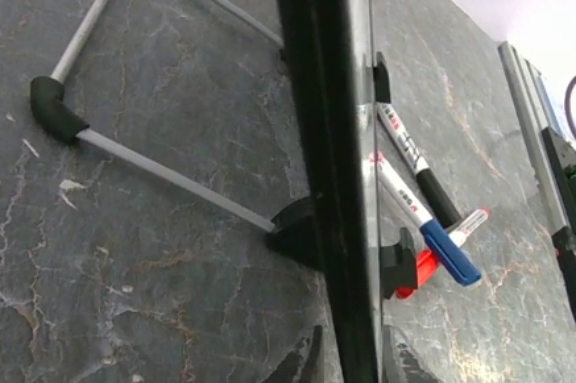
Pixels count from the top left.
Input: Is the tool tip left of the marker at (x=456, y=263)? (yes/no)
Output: Yes.
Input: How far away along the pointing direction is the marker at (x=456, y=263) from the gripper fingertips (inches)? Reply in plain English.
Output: Measured along the approach axis, the fingertips are short of the marker at (x=456, y=263) by 4.6 inches.
